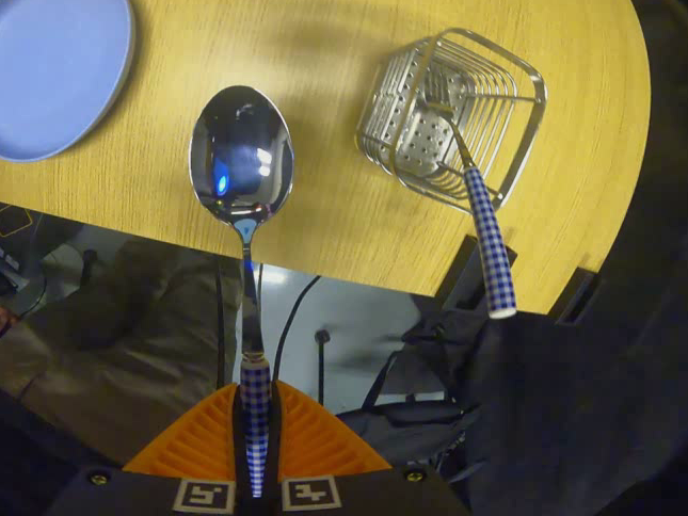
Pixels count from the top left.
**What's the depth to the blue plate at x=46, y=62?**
16.5cm

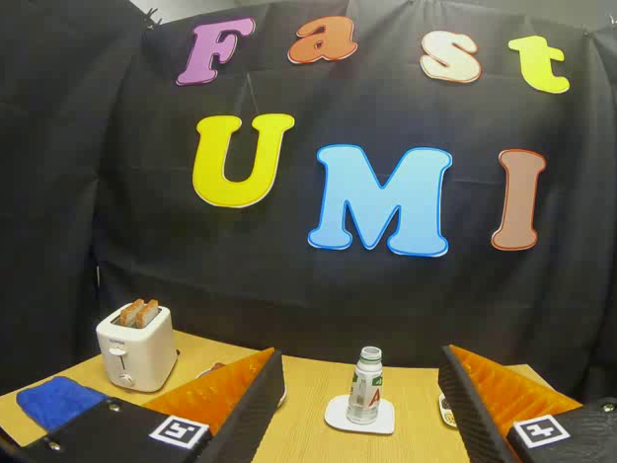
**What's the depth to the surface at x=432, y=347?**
73.9cm

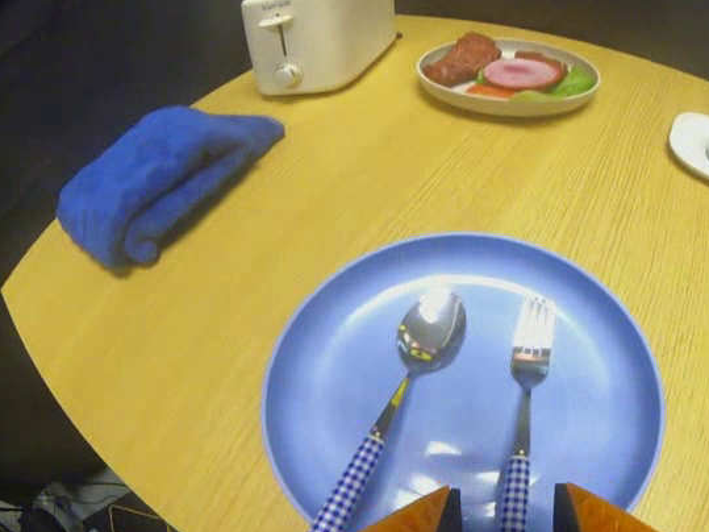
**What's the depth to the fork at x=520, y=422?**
18.5cm

